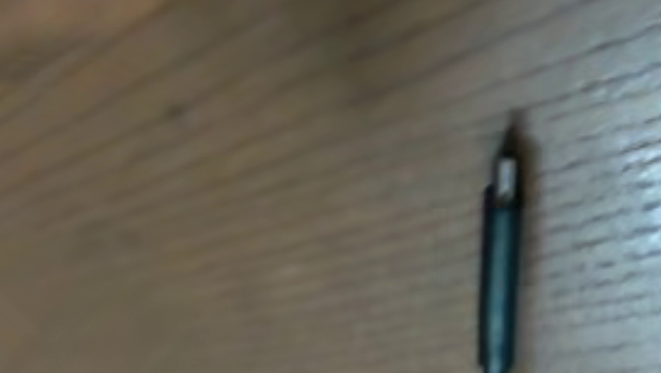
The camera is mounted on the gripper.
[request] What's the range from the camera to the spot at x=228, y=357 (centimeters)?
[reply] 18.1
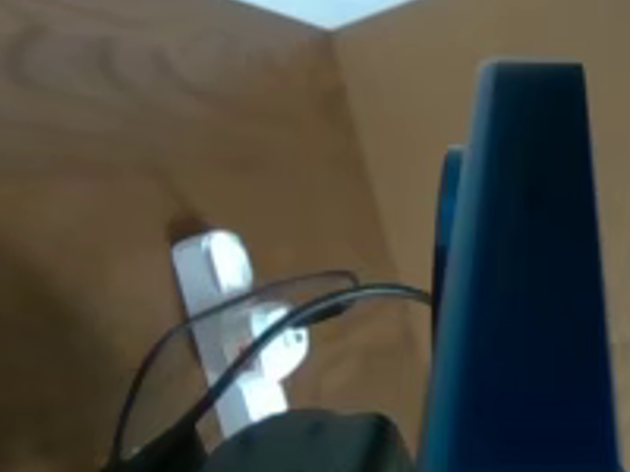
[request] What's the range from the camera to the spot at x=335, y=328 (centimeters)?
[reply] 93.2
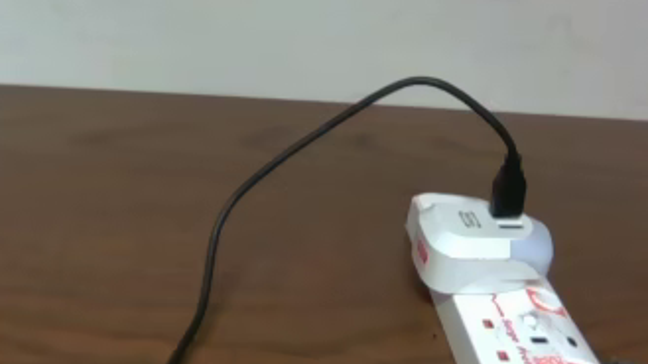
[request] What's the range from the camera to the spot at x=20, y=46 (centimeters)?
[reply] 57.1
